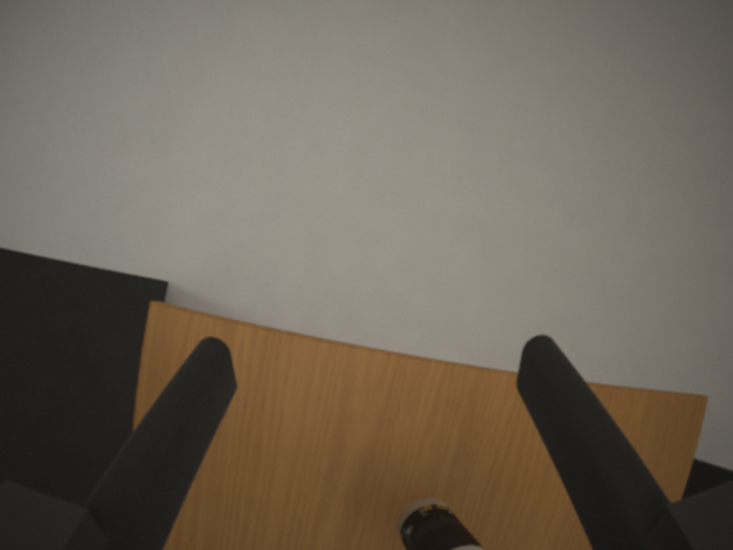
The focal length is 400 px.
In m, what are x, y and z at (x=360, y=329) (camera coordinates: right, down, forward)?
(-0.016, 0.149, 1.092)

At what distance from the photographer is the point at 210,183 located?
1.04m

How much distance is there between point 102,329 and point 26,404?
252 millimetres

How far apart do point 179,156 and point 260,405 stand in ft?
3.06

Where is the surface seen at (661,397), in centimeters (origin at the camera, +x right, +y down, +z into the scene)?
(40.2, 16.6, 42.9)

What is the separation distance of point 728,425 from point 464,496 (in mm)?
2191

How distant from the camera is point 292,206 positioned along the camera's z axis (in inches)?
42.49

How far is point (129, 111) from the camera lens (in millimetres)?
1001

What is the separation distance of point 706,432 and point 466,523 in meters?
1.94

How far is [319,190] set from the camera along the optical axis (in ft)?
3.60

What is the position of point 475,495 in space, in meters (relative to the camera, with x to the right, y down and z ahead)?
(0.113, 0.231, 0.368)

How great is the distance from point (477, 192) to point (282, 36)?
792mm

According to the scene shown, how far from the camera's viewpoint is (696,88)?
153.0 centimetres

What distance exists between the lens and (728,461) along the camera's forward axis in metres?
1.43

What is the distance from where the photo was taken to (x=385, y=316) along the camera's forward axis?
43.60 inches

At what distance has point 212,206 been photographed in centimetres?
103.7

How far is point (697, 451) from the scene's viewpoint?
1.36 metres
